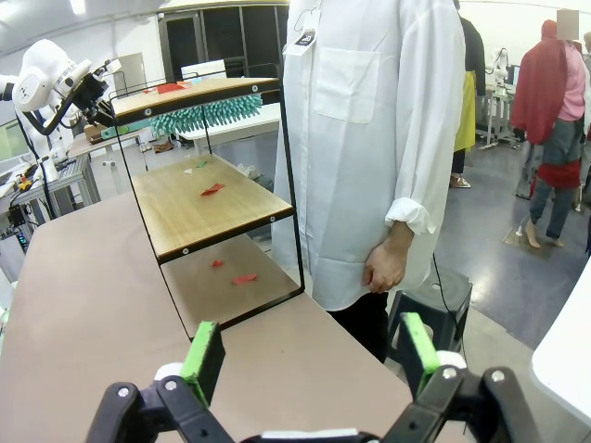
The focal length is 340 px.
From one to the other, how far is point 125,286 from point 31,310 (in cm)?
25.0

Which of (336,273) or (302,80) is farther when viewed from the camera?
(336,273)

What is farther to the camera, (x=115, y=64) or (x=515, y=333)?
(x=515, y=333)

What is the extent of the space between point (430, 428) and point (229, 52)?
6782 millimetres

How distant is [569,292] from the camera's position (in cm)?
144.7

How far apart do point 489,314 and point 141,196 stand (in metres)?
1.626

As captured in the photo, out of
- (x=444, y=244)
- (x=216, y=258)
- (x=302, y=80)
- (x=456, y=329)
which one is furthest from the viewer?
(x=444, y=244)

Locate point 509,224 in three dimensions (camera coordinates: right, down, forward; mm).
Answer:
(1616, 16, 2161)

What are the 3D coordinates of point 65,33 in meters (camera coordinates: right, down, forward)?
(-3.781, -3.121, 3.924)

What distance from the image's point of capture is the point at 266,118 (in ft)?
6.636

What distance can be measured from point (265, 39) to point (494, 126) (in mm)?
4674

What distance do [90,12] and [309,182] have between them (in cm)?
585.3

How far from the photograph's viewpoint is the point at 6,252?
182.0 cm

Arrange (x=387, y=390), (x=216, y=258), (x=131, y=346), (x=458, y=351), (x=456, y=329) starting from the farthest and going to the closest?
(x=458, y=351), (x=456, y=329), (x=216, y=258), (x=131, y=346), (x=387, y=390)

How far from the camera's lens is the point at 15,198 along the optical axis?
1.693m

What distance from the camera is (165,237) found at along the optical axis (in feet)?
1.428

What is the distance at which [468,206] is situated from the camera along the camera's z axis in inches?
97.86

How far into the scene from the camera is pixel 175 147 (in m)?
5.128

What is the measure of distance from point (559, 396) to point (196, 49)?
6.570 metres

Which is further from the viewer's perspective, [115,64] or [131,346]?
[115,64]

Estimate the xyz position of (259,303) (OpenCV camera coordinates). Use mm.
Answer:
(-60, 137, 544)

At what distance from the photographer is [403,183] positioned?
1.912 ft

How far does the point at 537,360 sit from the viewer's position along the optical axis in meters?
0.349
